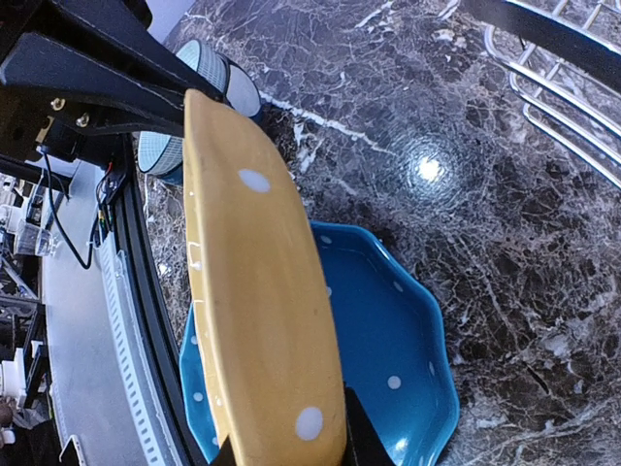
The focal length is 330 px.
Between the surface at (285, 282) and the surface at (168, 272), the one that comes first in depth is the surface at (285, 282).
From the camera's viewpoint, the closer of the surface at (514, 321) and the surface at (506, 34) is the surface at (514, 321).
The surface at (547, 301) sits 12.6 cm from the camera.
